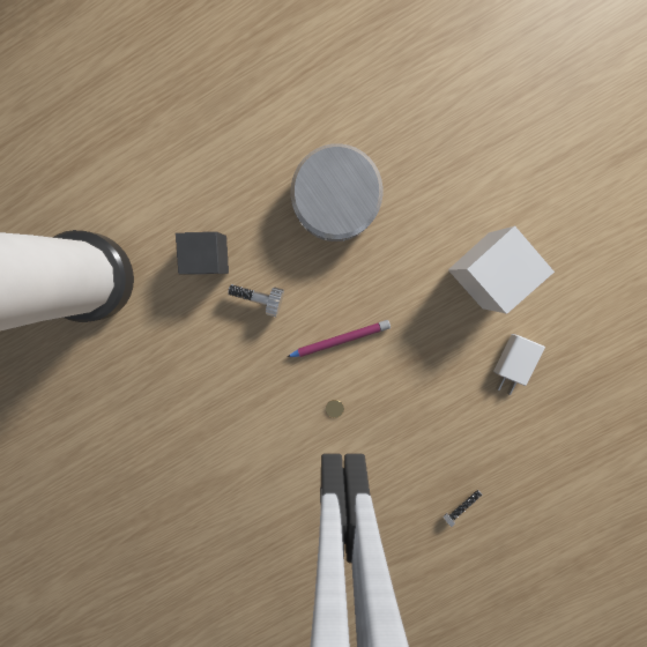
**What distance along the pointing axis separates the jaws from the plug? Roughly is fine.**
23 cm

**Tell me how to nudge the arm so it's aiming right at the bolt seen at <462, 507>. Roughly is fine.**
right 15 cm, then down 28 cm

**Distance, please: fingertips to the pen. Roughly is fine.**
27 cm

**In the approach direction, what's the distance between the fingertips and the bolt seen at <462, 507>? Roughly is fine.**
17 cm

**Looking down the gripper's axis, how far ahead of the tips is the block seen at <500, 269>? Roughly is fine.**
23 cm

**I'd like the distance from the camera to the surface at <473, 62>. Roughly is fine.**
37 cm

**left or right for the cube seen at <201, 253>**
left

